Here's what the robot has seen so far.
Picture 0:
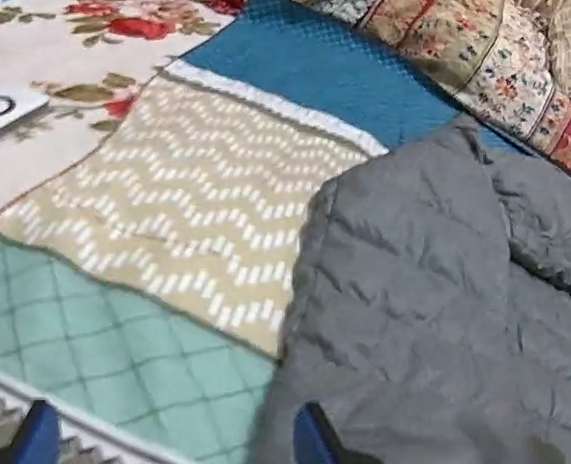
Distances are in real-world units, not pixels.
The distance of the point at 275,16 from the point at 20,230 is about 57 centimeters.
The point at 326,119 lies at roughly 51 centimeters from the camera.
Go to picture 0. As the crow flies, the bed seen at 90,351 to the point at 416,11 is 72 centimeters.
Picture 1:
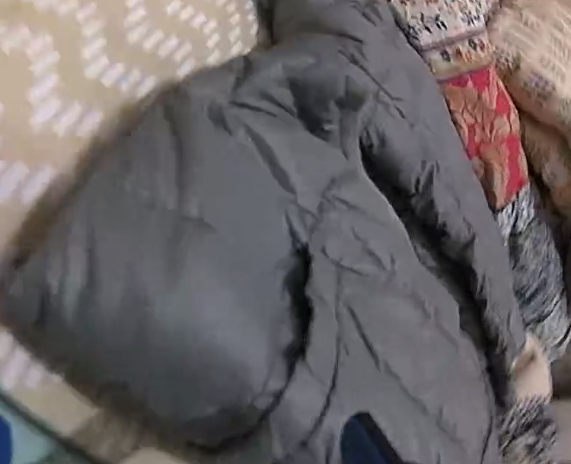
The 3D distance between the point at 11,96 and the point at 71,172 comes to 3 centimeters.
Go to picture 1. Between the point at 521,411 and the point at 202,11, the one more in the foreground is the point at 202,11.
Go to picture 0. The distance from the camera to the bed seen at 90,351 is 20 centimeters.
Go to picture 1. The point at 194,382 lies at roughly 13 centimeters from the camera.
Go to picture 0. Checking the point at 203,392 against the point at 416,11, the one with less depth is the point at 203,392.
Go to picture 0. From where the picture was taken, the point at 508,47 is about 72 centimeters away.
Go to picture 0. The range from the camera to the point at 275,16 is 68 centimeters.
